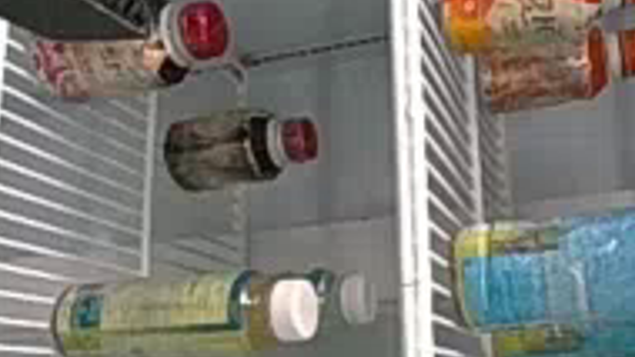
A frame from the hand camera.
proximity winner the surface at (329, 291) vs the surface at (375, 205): The surface at (329, 291).
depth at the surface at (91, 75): 528 mm.
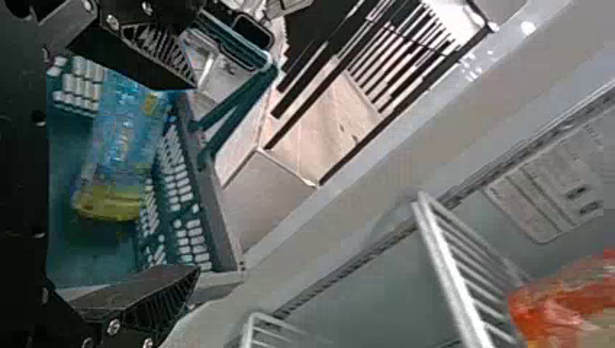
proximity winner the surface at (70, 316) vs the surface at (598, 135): The surface at (70, 316).
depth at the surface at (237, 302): 424 mm.
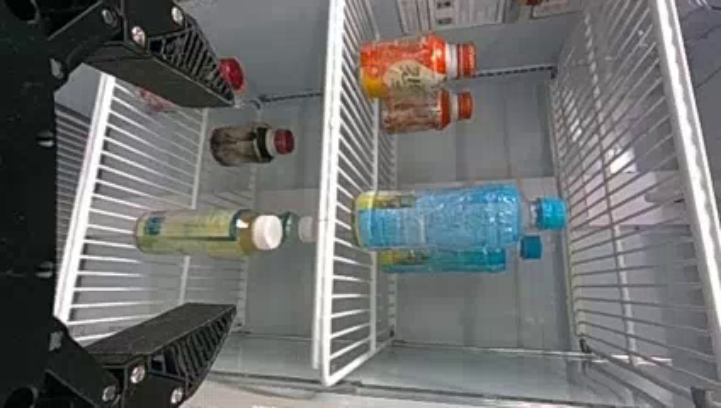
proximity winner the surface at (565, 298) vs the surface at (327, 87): The surface at (327, 87).
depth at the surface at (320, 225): 316 mm.
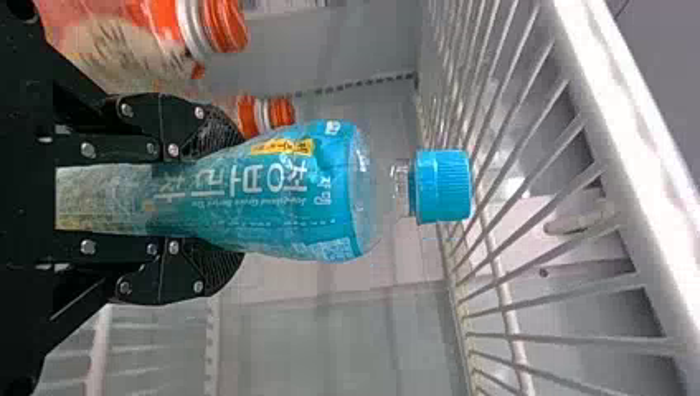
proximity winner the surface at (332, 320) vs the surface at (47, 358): The surface at (47, 358).
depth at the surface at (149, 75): 229 mm.
